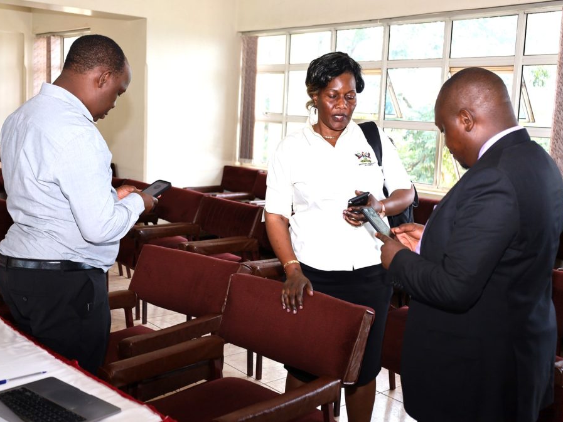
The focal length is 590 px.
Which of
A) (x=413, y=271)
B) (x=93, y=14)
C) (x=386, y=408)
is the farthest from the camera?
(x=93, y=14)

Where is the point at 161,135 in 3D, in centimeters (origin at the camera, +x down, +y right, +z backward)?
(-102, -162, -795)

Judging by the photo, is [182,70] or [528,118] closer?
[528,118]

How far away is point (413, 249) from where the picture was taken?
189 cm

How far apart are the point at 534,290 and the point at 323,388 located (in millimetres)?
747

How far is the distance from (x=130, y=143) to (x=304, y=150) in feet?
20.5

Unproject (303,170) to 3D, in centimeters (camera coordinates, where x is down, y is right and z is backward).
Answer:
(-16, 9, -229)

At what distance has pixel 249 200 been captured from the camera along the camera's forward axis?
304 inches

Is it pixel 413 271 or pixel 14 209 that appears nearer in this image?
pixel 413 271

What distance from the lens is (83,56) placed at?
1818 mm

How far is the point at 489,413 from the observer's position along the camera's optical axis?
4.83 ft

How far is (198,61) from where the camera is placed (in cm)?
814

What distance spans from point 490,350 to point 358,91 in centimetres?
123

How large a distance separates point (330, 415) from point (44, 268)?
1031 mm

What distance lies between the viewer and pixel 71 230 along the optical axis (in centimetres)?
183

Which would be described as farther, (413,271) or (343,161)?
(343,161)

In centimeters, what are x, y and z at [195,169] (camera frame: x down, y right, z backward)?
(-59, -122, -838)

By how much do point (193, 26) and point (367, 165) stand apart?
6343 mm

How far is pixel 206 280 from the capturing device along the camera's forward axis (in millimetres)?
2684

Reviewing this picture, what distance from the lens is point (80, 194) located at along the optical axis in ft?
5.64

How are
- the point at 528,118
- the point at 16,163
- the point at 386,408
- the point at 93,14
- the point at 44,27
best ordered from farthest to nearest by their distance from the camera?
the point at 44,27 → the point at 93,14 → the point at 528,118 → the point at 386,408 → the point at 16,163

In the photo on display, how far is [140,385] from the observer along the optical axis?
2178 mm

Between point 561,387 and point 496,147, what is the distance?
1.33 metres
